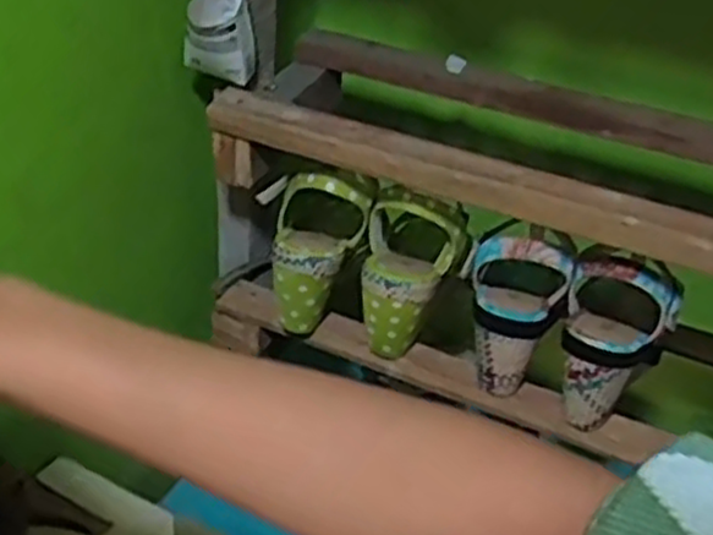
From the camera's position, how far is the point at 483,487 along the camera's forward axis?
0.316 metres

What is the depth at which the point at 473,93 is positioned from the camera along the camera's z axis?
781mm

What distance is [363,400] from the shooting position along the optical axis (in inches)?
12.55

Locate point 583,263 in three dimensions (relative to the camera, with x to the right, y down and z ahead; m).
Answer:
(0.174, -0.003, 0.692)

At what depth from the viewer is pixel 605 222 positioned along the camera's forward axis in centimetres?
62.5

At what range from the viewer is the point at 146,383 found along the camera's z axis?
0.304 metres

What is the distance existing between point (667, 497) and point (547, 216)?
0.372m

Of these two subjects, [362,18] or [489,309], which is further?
[362,18]

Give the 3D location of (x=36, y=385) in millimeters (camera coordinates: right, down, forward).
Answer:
(-107, 39, 294)

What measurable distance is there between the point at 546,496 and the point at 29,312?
191mm

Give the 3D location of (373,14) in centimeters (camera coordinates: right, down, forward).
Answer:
(1.9, -28.4, 99.3)

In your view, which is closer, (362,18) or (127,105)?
(127,105)

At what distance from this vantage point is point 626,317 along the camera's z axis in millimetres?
780

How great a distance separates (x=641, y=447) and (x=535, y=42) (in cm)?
48.7

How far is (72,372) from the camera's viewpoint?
0.977 feet

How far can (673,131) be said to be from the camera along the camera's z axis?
71.7 cm

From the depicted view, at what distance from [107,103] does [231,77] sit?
10.4 cm

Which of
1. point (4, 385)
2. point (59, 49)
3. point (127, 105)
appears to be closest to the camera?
point (4, 385)

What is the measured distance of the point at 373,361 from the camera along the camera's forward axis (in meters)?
0.795

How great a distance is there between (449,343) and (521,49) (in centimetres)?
36.9

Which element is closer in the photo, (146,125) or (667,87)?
(146,125)

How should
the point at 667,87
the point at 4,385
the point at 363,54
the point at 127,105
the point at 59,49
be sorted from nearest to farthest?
the point at 4,385
the point at 59,49
the point at 127,105
the point at 363,54
the point at 667,87
